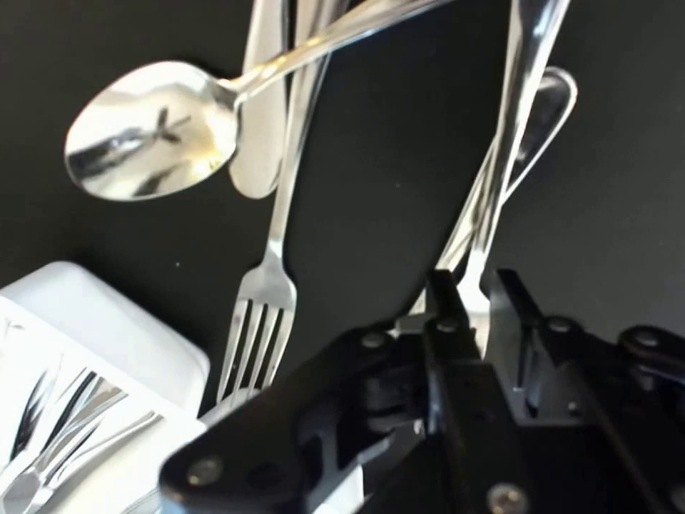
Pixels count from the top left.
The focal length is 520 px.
Query: Estimate how far the surface at (605, 74) lies from the spoon located at (154, 131) in the physical scene. (Unit: mm) Roughly is fine.
Result: Best guess: 140 mm.
Query: Estimate how far the fork located at (509, 135) lies from the surface at (396, 23) in the physical scene. (Unit: mm) Roughly is fine.
Result: Best guess: 48 mm.
Query: Estimate how far the surface at (570, 472) lies from the flat handle located at (258, 143) in the physical scene. (Unit: mm) Roughly is fine.
Result: Best guess: 139 mm.
Query: Estimate how far the surface at (397, 129) lies from the surface at (544, 333) in the physical scene. (Unit: mm) Roughly is fine.
Result: Best guess: 82 mm.
Query: Estimate how far the surface at (588, 457) lies from the surface at (539, 25) in the physical scene. (Unit: mm) Roughly is fine.
Result: Best guess: 115 mm.
Query: How far is the spoon located at (154, 131) from me, looking through this camera, in mm? Roughly is fine.
Result: 174 mm.
